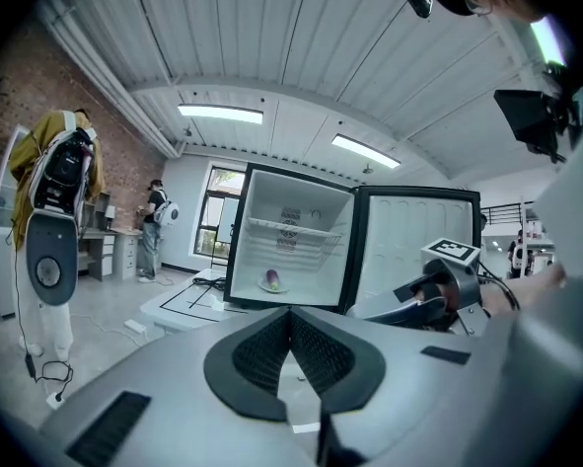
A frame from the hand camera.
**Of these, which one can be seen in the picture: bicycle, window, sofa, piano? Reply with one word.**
Window

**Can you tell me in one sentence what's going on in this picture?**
A gripper points toward a small open fridge with a purple item on a plate inside, in a bright workshop-like room where a person wearing a backpack-like device stands in the background.

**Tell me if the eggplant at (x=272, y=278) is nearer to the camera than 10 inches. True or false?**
false

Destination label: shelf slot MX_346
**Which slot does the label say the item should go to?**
Shelf slot MX_346

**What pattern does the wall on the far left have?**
Exposed brick pattern

